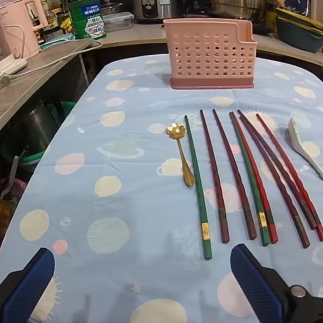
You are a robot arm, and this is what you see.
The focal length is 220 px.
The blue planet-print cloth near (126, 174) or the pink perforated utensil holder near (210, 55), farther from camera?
the pink perforated utensil holder

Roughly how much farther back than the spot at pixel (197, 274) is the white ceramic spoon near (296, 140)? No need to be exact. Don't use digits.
one hundred two millimetres

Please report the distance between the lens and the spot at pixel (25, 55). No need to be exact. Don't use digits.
five hundred eighty-four millimetres

